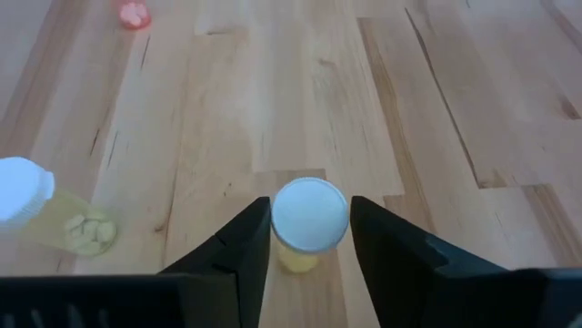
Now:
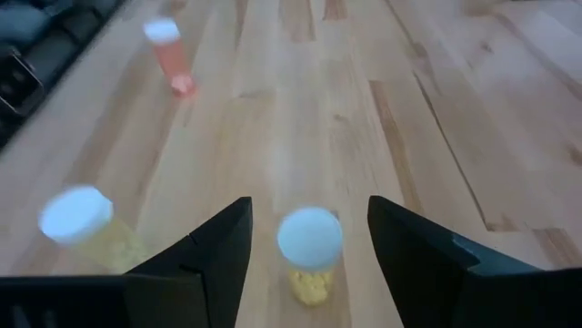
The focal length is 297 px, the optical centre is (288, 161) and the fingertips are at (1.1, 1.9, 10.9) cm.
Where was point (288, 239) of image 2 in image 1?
[282, 219]
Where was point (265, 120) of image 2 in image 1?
[239, 64]
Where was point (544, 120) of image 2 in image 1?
[537, 67]
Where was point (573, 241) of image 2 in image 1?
[558, 197]
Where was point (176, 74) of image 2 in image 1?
[127, 2]
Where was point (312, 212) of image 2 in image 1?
[309, 185]
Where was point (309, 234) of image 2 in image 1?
[307, 214]
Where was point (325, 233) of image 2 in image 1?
[325, 213]
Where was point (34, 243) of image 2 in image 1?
out of view
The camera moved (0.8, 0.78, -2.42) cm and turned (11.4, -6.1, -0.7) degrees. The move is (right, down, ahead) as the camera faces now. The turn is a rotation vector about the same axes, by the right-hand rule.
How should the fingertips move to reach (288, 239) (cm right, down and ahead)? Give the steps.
In image 1: (282, 219)
Lens distortion: small
Without the rotation = (282, 219) rotated by (-11.4, 6.1, 0.7) degrees = (313, 284)
Disparity in y = 284 − 239 = 45 px
Pixels from centre = 284 − 161 = 123 px
Depth = (focal length × move down − pixels from centre × move ahead) ÷ disparity = (297 × 0.78 − 123 × (-2.42)) ÷ 45 = (231.66 − (-297.66)) ÷ 45 = 529.32 ÷ 45 = 11.8 cm
Right of the camera = (x − centre x) × depth ÷ focal length = (288 − 288) × 11.8 ÷ 297 = 0.0 cm
Down from the camera = (y − centre y) × depth ÷ focal length = (239 − 161) × 11.8 ÷ 297 = 3.1 cm
Offset = (right, down, depth) − fingertips = (0.0, 3.1, 11.8) − (1.1, 1.9, 10.9) = (-1.1, 1.2, 0.9) cm
Is that point where the fingertips would close? maybe
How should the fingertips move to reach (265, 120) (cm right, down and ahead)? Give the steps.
In image 1: (239, 64)
Lens distortion: small
Without the rotation = (239, 64) rotated by (-11.4, 6.1, 0.7) degrees = (273, 127)
Disparity in x = 273 − 265 = 8 px, too small to triangulate
Depth by eye ≈ 25.2 cm
Right of the camera = (x − centre x) × depth ÷ focal length = (265 − 288) × 25.2 ÷ 297 = -2.0 cm
Down from the camera = (y − centre y) × depth ÷ focal length = (120 − 161) × 25.2 ÷ 297 = -3.5 cm
Offset = (right, down, depth) − fingertips = (-2.0, -3.5, 25.2) − (1.1, 1.9, 10.9) = (-3.1, -5.4, 14.3) cm
Is that point where the fingertips would close? no
